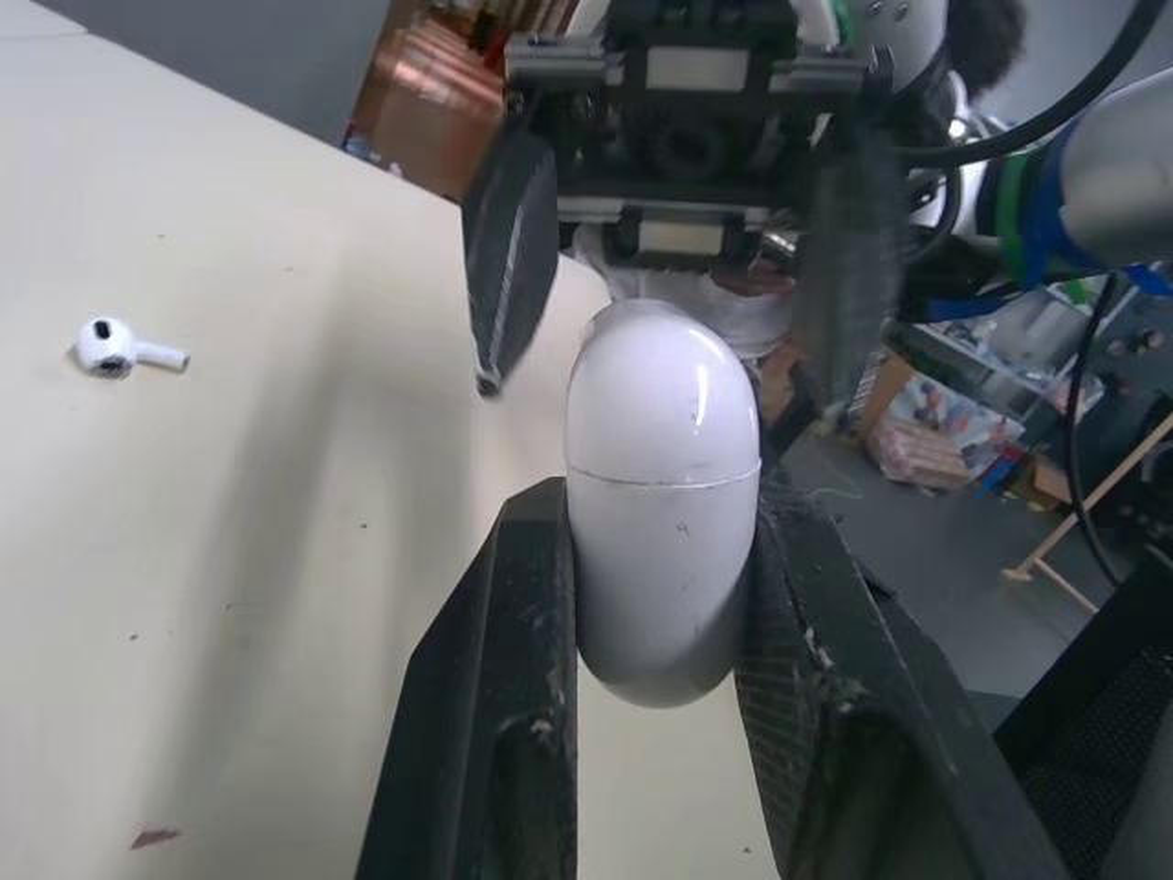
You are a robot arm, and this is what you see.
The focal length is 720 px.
> Compared with 2 inches, is the glossy white earbud case at (660, 532) narrower? Format: JSON
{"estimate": true}
> Would the gripper, opening to 2 inches, be too small for the smooth white rounded earbud case at (660, 442)? Format: JSON
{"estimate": false}
